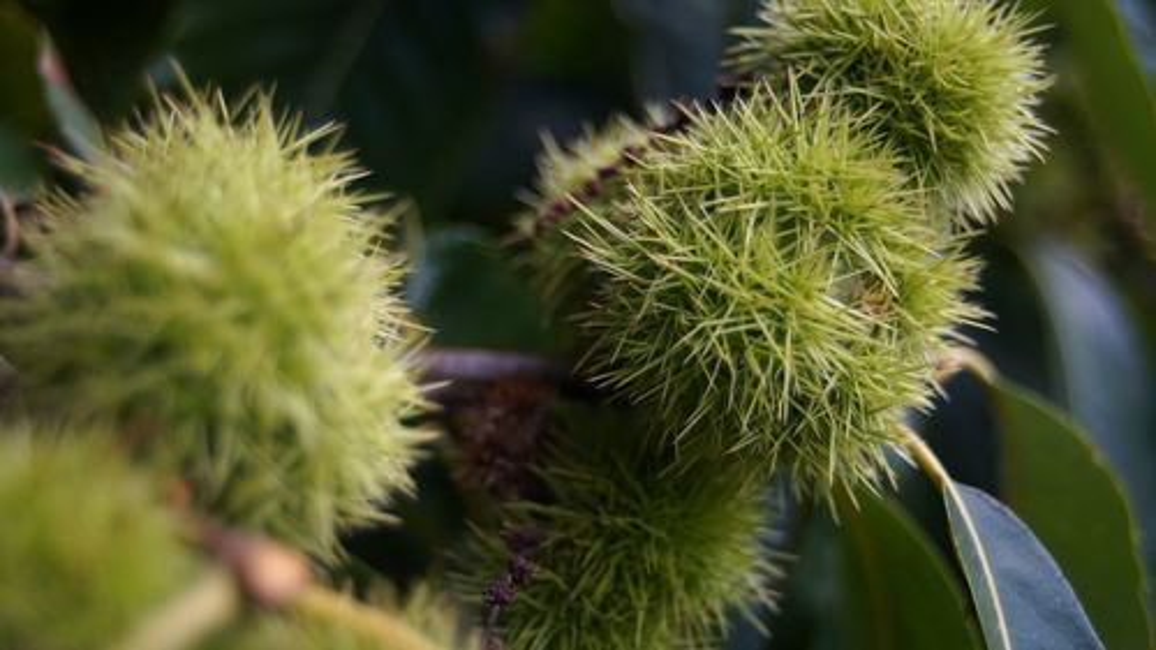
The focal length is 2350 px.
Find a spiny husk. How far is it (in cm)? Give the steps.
Position in the image: (773, 290)
Edge pixels: (639, 160), (902, 415)
Apparent size = √((902 − 639)² + (415 − 160)²) = 366 px
True size ≈ 4.3 cm
Distance = focal length × true size / apparent size = 2350 × 4.3 / 366 = 27.6 cm
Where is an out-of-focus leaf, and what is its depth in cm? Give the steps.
Position in the image: (475, 297)
Edge pixels: (419, 253), (549, 350)
Apparent size = √((549 − 419)² + (350 − 253)²) = 162 px
True size ≈ 2.7 cm
Distance = focal length × true size / apparent size = 2350 × 2.7 / 162 = 39.2 cm
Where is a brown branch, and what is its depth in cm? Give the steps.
Position in the image: (493, 368)
Edge pixels: (417, 366), (597, 389)
Apparent size = √((597 − 417)² + (389 − 366)²) = 181 px
True size ≈ 2.4 cm
Distance = focal length × true size / apparent size = 2350 × 2.4 / 181 = 31.2 cm
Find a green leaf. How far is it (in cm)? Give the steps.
Position in the image: (1013, 579)
Edge pixels: (946, 482), (1064, 648)
Apparent size = √((1064 − 946)² + (648 − 482)²) = 204 px
True size ≈ 2.6 cm
Distance = focal length × true size / apparent size = 2350 × 2.6 / 204 = 30.0 cm
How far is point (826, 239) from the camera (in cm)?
27.5
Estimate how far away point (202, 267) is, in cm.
23.2
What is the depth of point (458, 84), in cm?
42.9
